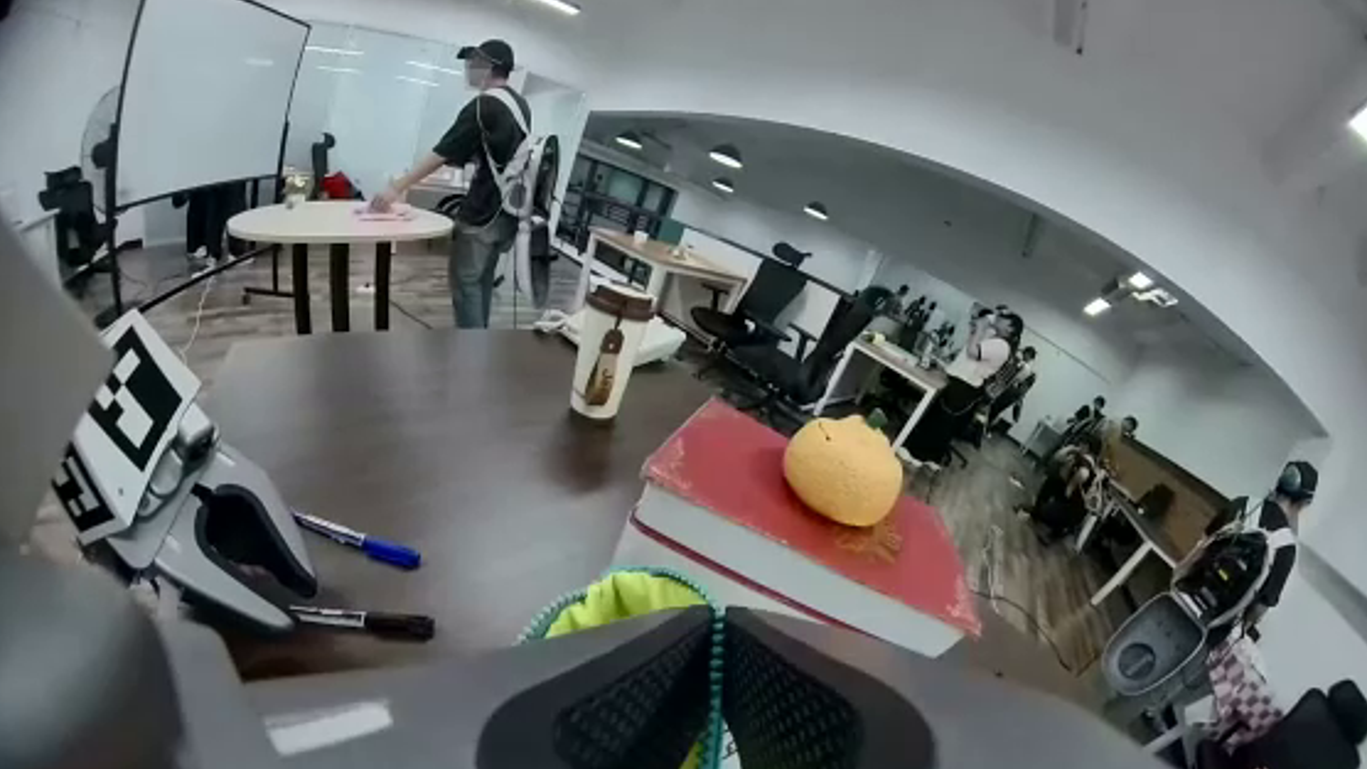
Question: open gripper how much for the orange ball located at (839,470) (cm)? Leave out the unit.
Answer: 9.7

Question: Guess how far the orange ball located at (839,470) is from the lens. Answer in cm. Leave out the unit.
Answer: 26.7

